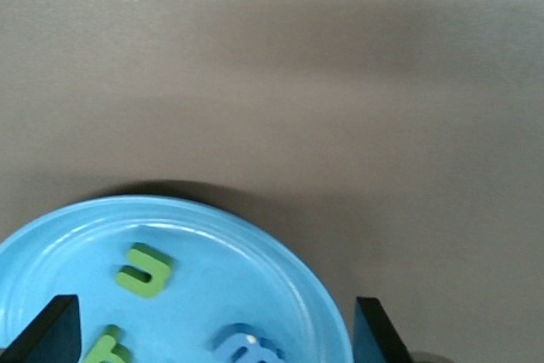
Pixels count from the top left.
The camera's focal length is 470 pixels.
the bright blue plate at <218, 244> forward offset from the jaw tips along the approach axis	6.8 centimeters
